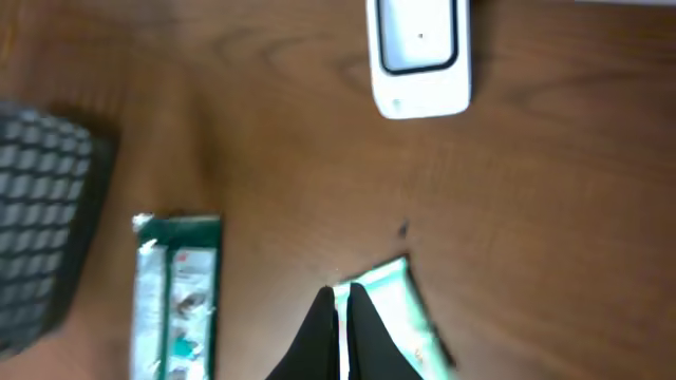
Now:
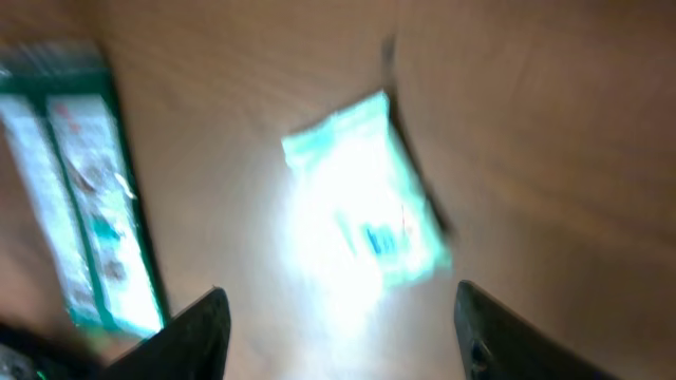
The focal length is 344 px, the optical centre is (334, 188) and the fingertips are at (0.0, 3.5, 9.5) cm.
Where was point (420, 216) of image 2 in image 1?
[430, 348]
